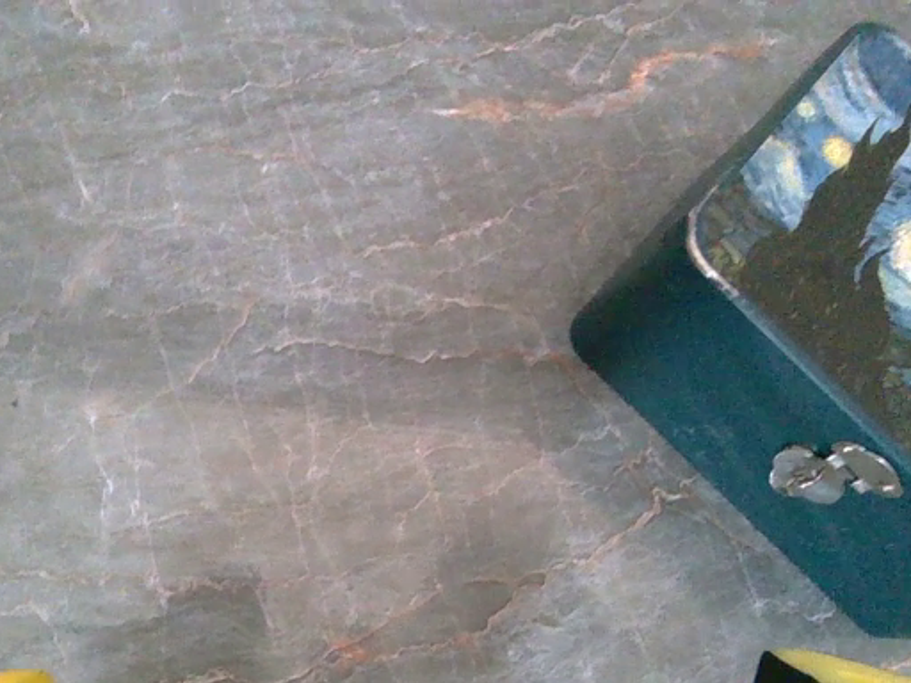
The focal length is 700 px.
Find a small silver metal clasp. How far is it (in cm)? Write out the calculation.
Position in the image: (833, 470)
Edges: (769, 478), (893, 468)
Size in the image = sqrt((893 - 769)**2 + (478 - 468)**2) = 124 px
Physical size ~ 3.8 cm
Distance from the camera = focal length * physical size / size in the image = 700 * 3.8 / 124 = 21.5 cm
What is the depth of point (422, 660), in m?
0.22
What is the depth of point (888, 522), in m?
0.21
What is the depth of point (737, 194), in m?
0.20
